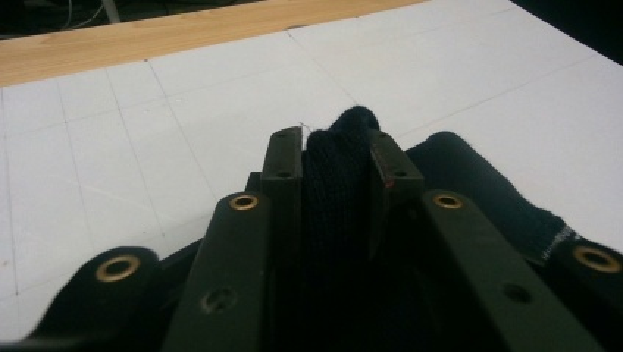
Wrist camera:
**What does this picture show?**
A black robot gripper holds a dark knitted fabric item between its jaws above a white surface marked with thin lines.

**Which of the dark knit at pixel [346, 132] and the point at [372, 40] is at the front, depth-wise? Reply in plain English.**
The dark knit at pixel [346, 132] sits closer.

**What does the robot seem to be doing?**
Picking up a piece of fabric

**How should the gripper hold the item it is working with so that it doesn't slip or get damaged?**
Pinch it firmly without tugging

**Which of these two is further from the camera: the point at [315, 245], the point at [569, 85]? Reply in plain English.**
Probably the point at [569, 85].

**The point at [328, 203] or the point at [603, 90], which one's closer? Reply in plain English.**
Should be the point at [328, 203].

